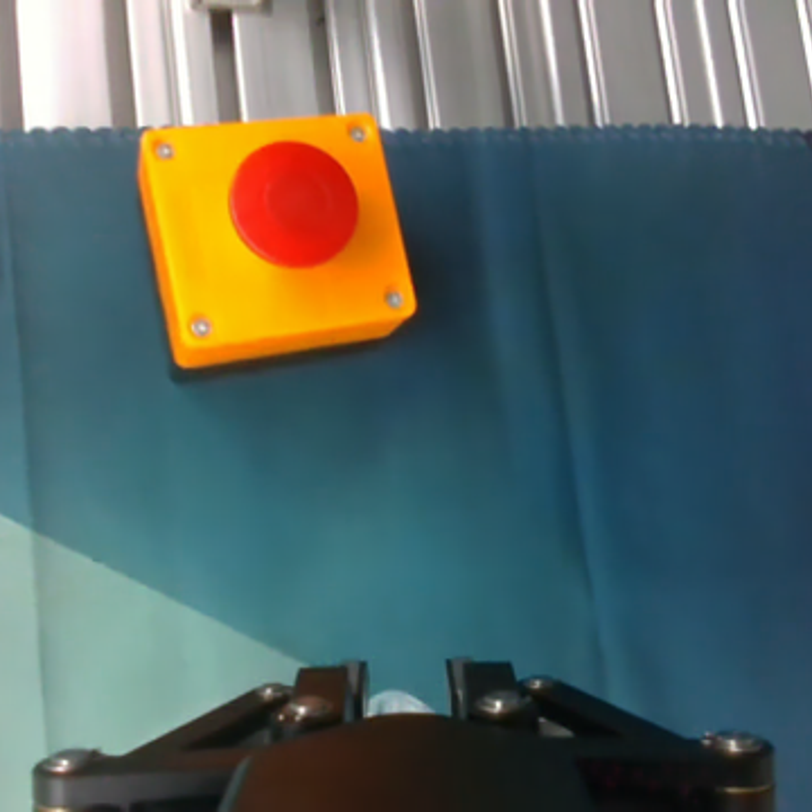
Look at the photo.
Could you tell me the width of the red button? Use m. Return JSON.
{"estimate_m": 0.038}
